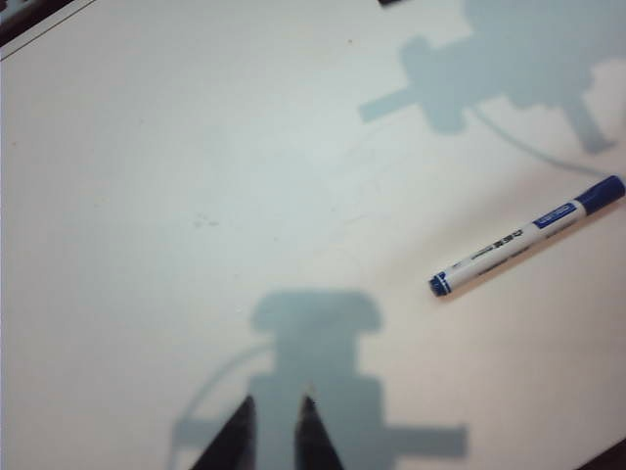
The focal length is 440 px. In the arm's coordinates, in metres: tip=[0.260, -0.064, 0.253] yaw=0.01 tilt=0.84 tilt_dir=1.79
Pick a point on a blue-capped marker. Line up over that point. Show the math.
Blue-capped marker: at (607, 191)
Going straight down, the gripper lands at: (380, 392)
Offset right in the image ~ 0.156 m
Offset up in the image ~ 0.132 m
Image right, in the arm's axes = (cos(yaw), sin(yaw)) = (cos(0.01), sin(0.01)) = (1.000, 0.010)
Image up, in the arm's axes = (-sin(yaw), cos(yaw)) = (-0.010, 1.000)
Move = offset right * image right + offset up * image up = 0.156 * (1.000, 0.010) + 0.132 * (-0.010, 1.000) = (0.155, 0.134) m
Goal = tip + move = (0.260, -0.064) + (0.155, 0.134) = (0.415, 0.070) m
Distance to move = sqrt(0.155**2 + 0.134**2) = 0.205 m
Lined up before moving (within 0.02 m)? 0.205 >= 0.02, so no
